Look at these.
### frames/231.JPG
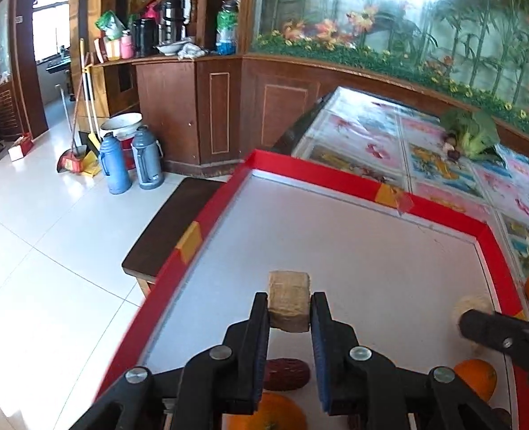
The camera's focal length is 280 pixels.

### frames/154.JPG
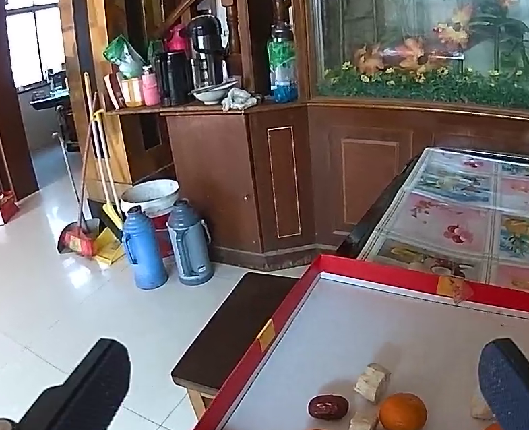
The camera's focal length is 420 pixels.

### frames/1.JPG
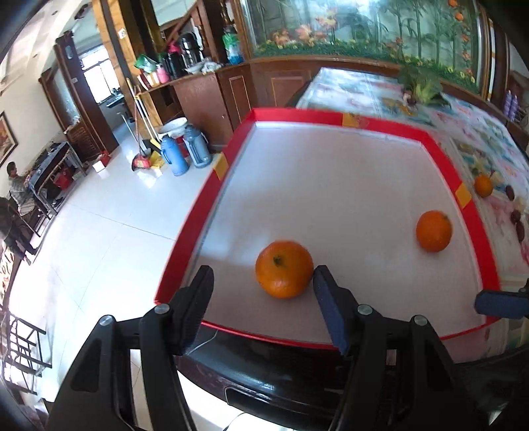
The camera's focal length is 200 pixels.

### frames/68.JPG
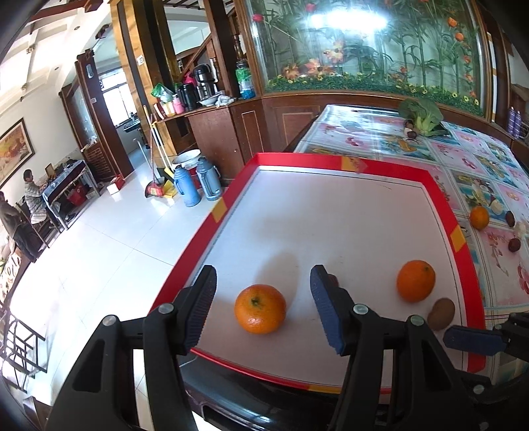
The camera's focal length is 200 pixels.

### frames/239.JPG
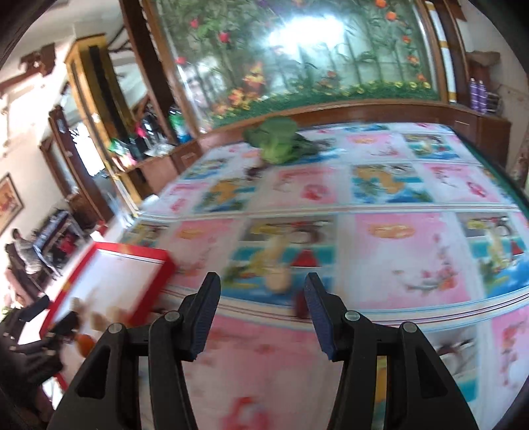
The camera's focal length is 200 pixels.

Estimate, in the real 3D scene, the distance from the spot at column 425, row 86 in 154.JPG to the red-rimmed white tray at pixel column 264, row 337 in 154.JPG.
Around 51 inches
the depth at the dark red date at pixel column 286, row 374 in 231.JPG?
Around 5 inches
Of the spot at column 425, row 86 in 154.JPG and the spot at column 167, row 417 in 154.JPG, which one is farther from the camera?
The spot at column 425, row 86 in 154.JPG
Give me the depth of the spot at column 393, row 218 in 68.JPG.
Around 7 inches
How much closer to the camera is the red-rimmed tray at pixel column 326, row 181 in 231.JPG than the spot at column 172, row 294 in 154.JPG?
57 inches
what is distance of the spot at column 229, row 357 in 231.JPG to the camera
Around 3 inches
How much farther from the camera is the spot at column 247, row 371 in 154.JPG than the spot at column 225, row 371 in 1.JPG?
7 inches
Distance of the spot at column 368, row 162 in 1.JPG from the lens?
Around 8 inches
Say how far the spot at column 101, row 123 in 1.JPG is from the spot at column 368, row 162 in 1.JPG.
Around 138 inches
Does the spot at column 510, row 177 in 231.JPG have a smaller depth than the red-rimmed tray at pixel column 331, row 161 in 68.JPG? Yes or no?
No
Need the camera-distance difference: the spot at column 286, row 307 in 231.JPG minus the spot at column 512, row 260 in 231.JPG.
Around -4 inches
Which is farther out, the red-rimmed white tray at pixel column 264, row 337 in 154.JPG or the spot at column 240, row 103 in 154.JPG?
The spot at column 240, row 103 in 154.JPG
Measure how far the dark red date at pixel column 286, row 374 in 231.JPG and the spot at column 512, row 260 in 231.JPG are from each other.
Around 11 inches
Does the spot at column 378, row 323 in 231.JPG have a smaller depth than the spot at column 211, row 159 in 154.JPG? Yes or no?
Yes
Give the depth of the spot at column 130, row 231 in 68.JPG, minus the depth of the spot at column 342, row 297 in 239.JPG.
55 inches
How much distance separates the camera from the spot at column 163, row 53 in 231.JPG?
Around 46 inches
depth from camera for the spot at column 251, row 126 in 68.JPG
Around 53 inches
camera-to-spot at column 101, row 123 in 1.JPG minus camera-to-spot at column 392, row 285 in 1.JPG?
Around 79 inches
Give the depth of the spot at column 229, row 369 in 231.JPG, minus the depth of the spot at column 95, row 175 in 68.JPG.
-110 inches
